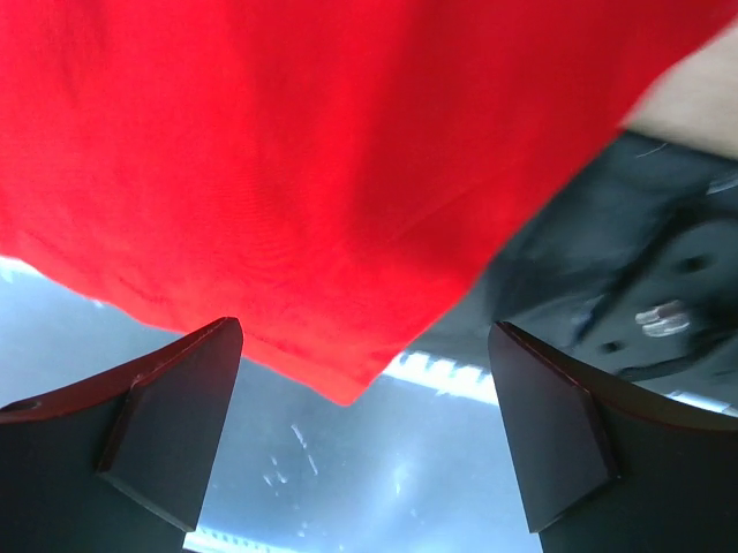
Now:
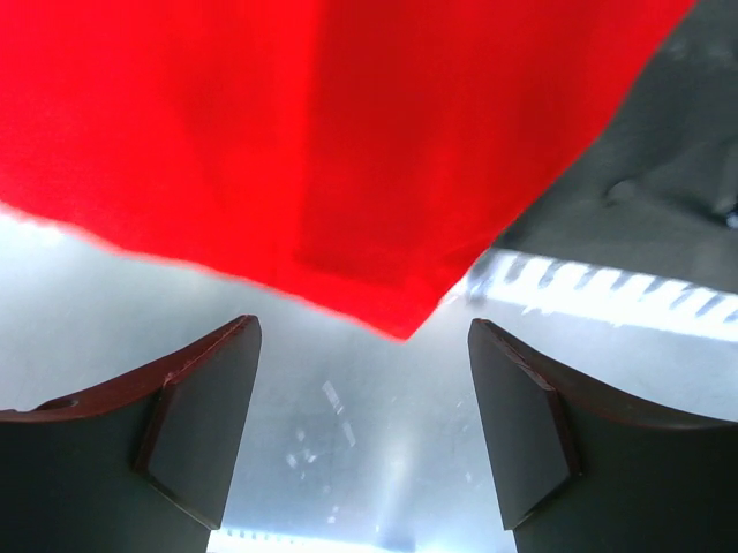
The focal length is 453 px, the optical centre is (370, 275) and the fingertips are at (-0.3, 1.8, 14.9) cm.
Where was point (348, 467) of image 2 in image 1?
[314, 490]
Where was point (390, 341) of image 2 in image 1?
[336, 404]
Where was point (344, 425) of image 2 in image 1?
[308, 457]
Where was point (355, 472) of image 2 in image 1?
[321, 496]
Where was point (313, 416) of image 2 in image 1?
[284, 447]
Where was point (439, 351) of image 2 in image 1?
[379, 414]
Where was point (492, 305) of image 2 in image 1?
[415, 386]
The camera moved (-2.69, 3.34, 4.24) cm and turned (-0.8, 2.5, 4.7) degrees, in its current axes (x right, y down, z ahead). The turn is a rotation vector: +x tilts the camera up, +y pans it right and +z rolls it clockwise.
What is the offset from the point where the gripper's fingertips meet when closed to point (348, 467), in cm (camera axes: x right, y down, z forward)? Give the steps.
In image 1: (314, 490)
Lens distortion: small
Corrected for the turn = (314, 490) rotated by (0.8, -2.5, -4.7) degrees = (312, 488)
Disparity in x = 312 - 348 = -36 px
Pixels from centre = 312 - 370 = -58 px
Depth = (focal length * move right - pixels from centre * move ahead) / disparity = (453 * (-2.69) - (-58) * 4.24) / (-36) = (-1218.57 - (-245.92)) / (-36) = -972.65 / (-36) = 27.0 cm
Right of the camera = (x - centre x) * depth / focal length = (348 - 370) * 27.0 / 453 = -1.3 cm
Down from the camera = (y - centre y) * depth / focal length = (467 - 275) * 27.0 / 453 = 11.4 cm
Offset = (right, down, depth) - fingertips = (-1.3, 11.4, 27.0) - (-0.3, 1.8, 14.9) = (-1.0, 9.6, 12.1) cm
Between the fingers? no
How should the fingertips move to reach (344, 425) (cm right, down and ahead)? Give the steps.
In image 1: (308, 457)
Lens distortion: small
Corrected for the turn = (308, 457) rotated by (0.8, -2.5, -4.7) degrees = (303, 456)
Disparity in x = 303 - 344 = -41 px
Pixels from centre = 303 - 370 = -67 px
Depth = (focal length * move right - pixels from centre * move ahead) / disparity = (453 * (-2.69) - (-67) * 4.24) / (-41) = (-1218.57 - (-284.08)) / (-41) = -934.49 / (-41) = 22.8 cm
Right of the camera = (x - centre x) * depth / focal length = (344 - 370) * 22.8 / 453 = -1.3 cm
Down from the camera = (y - centre y) * depth / focal length = (425 - 275) * 22.8 / 453 = 7.5 cm
Offset = (right, down, depth) - fingertips = (-1.3, 7.5, 22.8) - (-0.3, 1.8, 14.9) = (-1.0, 5.7, 7.9) cm
Between the fingers? no
